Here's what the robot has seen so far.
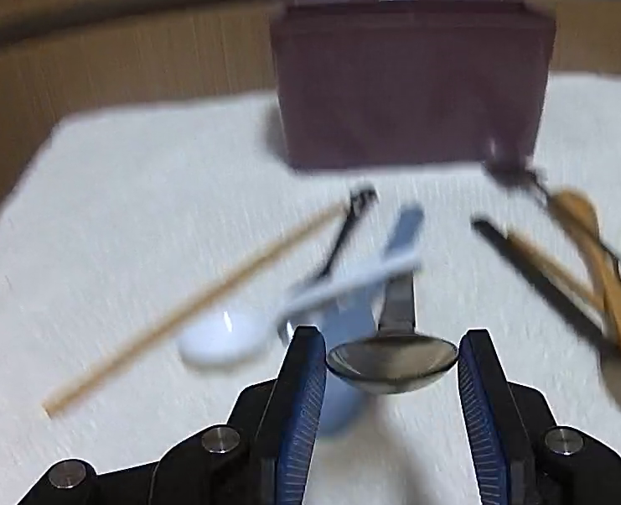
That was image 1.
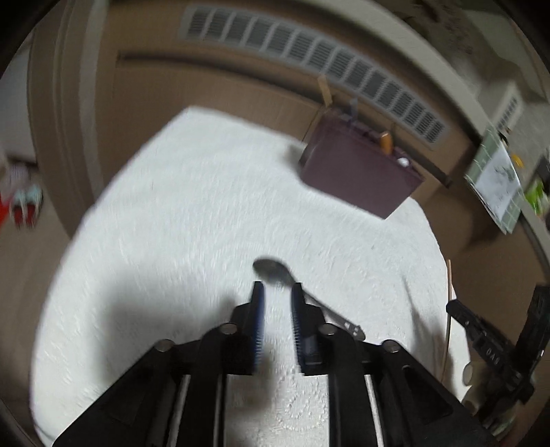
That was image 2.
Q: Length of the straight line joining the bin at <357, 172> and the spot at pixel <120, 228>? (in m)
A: 0.298
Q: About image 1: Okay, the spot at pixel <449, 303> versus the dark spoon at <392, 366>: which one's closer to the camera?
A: dark spoon at <392, 366>
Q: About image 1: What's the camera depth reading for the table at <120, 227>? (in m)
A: 0.320
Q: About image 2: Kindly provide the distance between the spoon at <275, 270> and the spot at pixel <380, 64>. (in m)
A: 0.398
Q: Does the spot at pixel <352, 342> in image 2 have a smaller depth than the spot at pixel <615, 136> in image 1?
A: yes
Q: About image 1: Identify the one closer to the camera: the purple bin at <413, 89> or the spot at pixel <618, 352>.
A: spot at pixel <618, 352>
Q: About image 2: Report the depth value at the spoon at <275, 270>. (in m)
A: 0.199
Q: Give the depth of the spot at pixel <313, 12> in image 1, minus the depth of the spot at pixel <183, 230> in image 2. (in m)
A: 0.154
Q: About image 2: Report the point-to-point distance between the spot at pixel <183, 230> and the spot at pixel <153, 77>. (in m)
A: 0.352
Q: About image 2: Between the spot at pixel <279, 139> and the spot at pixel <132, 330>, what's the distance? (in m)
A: 0.378
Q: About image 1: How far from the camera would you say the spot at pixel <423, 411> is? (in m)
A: 0.202
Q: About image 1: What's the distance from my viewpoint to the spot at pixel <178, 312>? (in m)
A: 0.258
